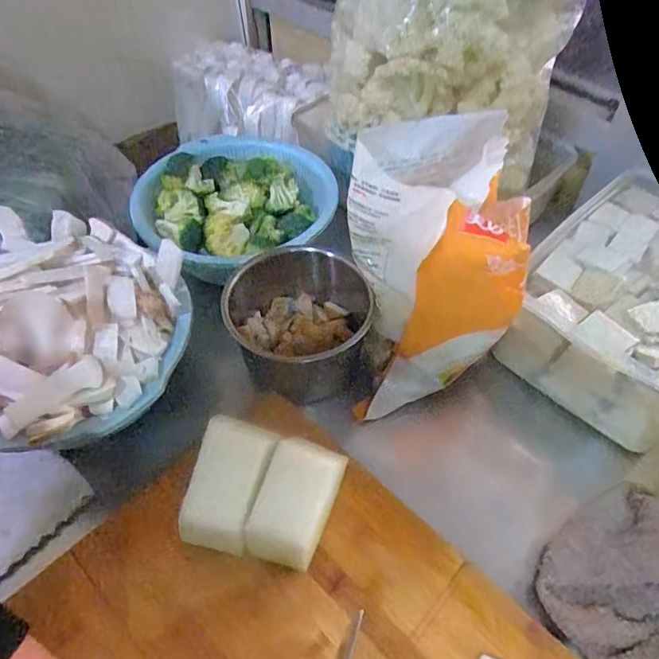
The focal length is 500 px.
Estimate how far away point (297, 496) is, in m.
0.352
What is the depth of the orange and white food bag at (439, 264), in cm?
43.1
